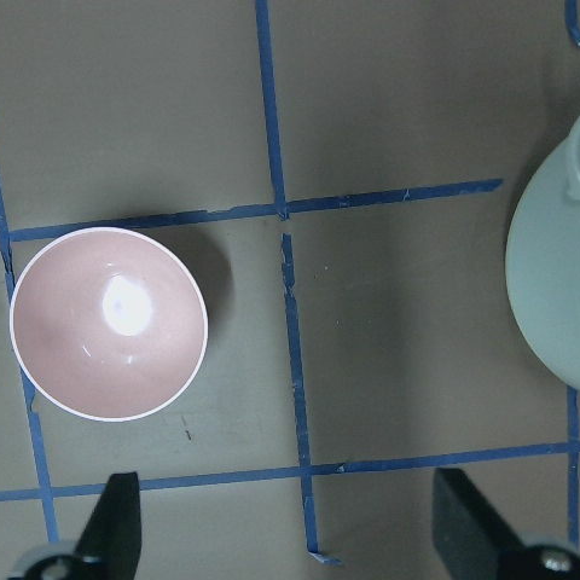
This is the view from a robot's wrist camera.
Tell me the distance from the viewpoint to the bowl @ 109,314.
about 48.1 cm
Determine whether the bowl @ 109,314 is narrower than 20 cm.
yes
